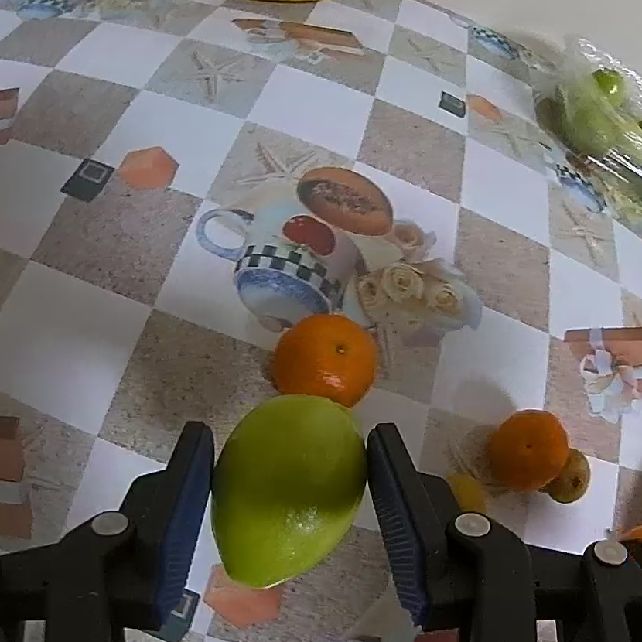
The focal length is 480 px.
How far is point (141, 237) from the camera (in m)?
0.216
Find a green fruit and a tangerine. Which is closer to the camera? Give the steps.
Green fruit: at (291, 467), depth ≈ 10.6 cm
Tangerine: at (325, 356), depth ≈ 17.5 cm
Compare the depths: 10.6 < 17.5
Closer: green fruit
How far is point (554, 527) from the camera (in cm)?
19.4
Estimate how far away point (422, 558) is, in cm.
7.2
